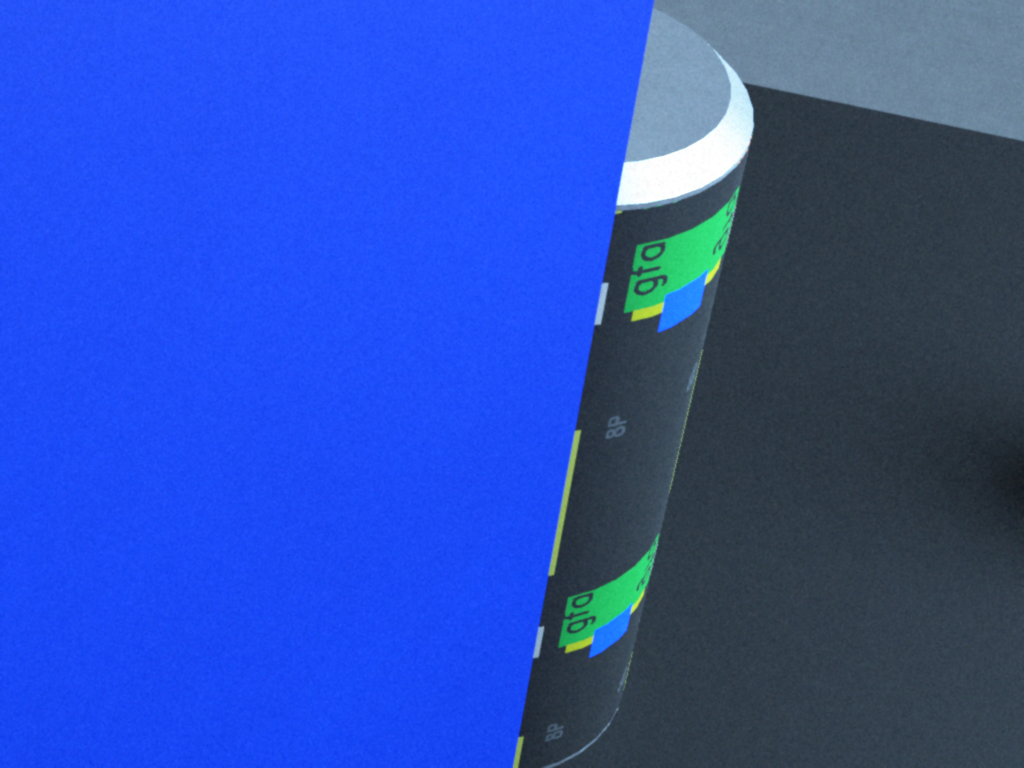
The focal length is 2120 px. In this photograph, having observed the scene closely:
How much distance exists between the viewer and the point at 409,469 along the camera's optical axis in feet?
0.775

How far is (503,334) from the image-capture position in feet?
0.775

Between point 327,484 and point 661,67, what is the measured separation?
0.108m

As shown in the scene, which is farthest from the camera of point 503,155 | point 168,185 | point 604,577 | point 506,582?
point 604,577

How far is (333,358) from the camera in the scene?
0.695 ft

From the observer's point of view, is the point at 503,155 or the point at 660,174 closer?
the point at 503,155

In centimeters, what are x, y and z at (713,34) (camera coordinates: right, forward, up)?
(17.4, 182.5, 30.1)

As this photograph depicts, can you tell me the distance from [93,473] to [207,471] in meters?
0.016

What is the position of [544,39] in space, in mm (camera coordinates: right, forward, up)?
(3, 210, 34)

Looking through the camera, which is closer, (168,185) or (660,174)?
(168,185)

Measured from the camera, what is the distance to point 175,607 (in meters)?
0.214

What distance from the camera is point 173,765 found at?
231 millimetres

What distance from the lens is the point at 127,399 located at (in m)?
0.189

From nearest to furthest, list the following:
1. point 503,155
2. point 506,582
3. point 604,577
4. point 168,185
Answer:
point 168,185, point 503,155, point 506,582, point 604,577

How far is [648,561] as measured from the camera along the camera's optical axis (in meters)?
0.355

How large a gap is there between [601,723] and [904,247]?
178 mm

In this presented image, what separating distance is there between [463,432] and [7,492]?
0.070m

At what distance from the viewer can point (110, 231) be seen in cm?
17.5

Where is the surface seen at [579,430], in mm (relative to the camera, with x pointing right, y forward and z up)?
(10, 316, -7)

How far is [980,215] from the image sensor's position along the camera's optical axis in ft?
1.706

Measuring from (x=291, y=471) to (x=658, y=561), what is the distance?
21.1 centimetres
